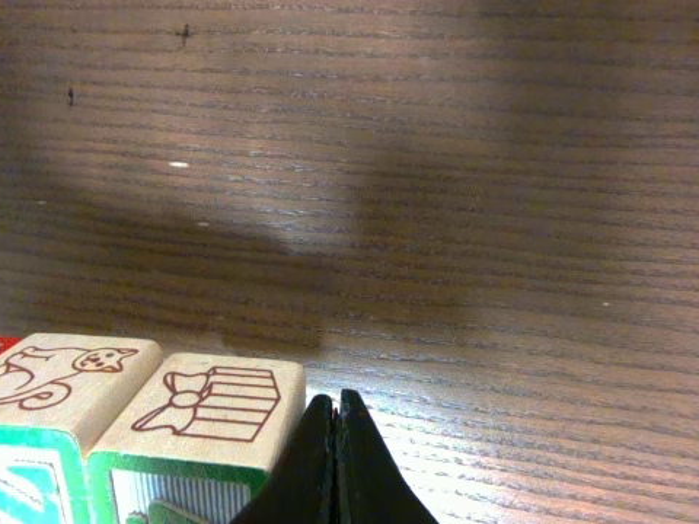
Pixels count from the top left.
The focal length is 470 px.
<question>what is distance of the point at (629,310) to the camera
Tell me briefly.</question>
<answer>120 mm from the camera.</answer>
<question>Depth estimate for the point at (530,216), please. Answer in a sentence.</question>
<answer>Its depth is about 120 mm.</answer>
<question>What's the z-distance of the point at (275,229) from the camera? Answer in a sentence.</question>
<answer>It's roughly 126 mm from the lens.</answer>
<question>What's the distance from my viewpoint to the point at (130,37)? Tell me briefly.</question>
<answer>Looks like 126 mm.</answer>
<question>What depth does the camera see the point at (561,425) at? Tell me briefly.</question>
<answer>Depth: 123 mm.</answer>
<question>the depth at the point at (136,26)? Answer in a sentence.</question>
<answer>I'd estimate 125 mm.</answer>
<question>If you stretched a string from the point at (530,216) straight to the point at (275,229), how long would it be? Tell me briefly.</question>
<answer>Just about 65 mm.</answer>
<question>Could you check if the point at (538,192) is closer to the camera than 200 mm? True or false?</question>
<answer>true</answer>
